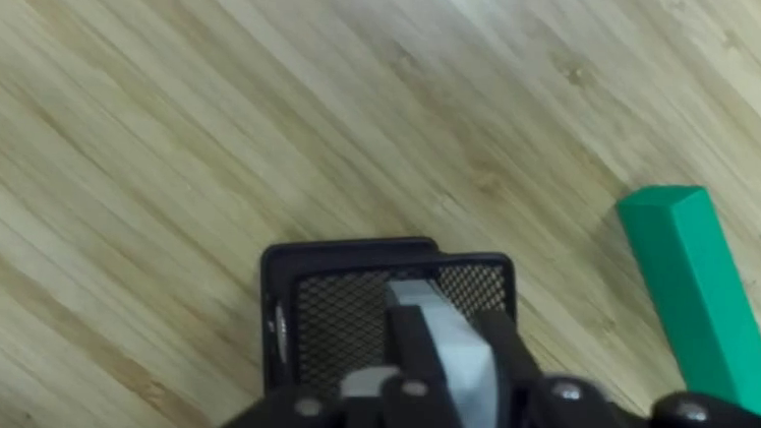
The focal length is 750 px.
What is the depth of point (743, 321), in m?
0.24
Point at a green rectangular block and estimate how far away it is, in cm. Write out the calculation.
Location: (668, 212)
Opposite edges: (663, 327), (746, 295)
Apparent size = √((746 − 663)² + (327 − 295)²) = 89 px
True size ≈ 3.0 cm
Depth = focal length × true size / apparent size = 750 × 3.0 / 89 = 25.3 cm
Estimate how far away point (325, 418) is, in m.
0.12
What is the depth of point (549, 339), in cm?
26.0
